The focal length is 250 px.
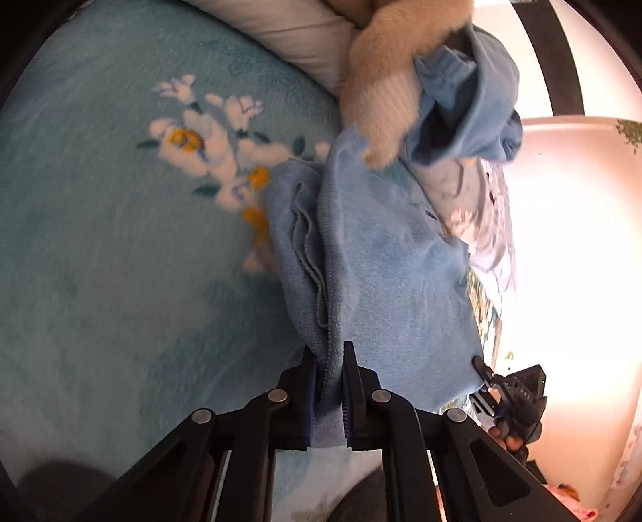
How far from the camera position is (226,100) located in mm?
144

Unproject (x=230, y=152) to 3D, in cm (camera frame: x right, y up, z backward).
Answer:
(-6.7, 9.0, -15.0)

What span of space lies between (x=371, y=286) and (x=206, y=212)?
11.8 centimetres

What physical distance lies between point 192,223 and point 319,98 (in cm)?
19.1

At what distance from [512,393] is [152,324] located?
1.399 ft

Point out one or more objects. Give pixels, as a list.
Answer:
- pale teal blanket (100,249)
- blue cloth (384,289)
- white pillow (289,28)

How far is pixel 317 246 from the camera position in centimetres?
13.0

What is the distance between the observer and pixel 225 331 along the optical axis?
143mm

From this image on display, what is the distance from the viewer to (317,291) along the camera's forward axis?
12.1 centimetres

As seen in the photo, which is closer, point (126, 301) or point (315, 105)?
point (126, 301)

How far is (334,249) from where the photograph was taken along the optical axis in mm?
123

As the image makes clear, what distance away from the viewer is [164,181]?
12.1 cm

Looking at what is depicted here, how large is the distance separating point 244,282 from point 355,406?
0.11 metres

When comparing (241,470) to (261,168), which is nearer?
(241,470)

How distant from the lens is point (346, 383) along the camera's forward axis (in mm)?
85

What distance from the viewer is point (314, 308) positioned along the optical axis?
11.7cm

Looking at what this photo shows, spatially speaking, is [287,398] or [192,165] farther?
[192,165]

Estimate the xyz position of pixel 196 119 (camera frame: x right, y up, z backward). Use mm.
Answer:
(-90, 112, -130)
